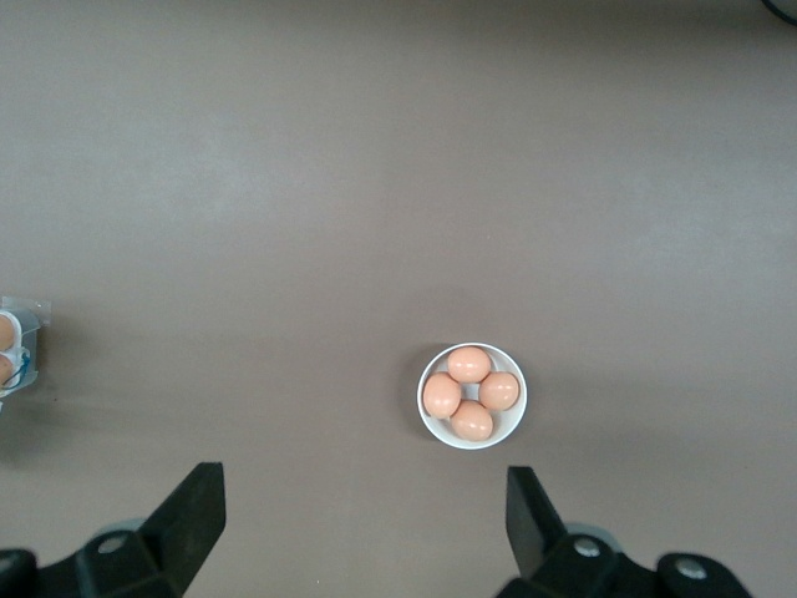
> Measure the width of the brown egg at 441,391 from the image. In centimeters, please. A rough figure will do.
Roughly 4 centimeters.
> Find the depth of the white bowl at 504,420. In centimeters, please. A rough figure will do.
About 54 centimeters.
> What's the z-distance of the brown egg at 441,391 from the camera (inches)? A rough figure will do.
I'd say 20 inches.
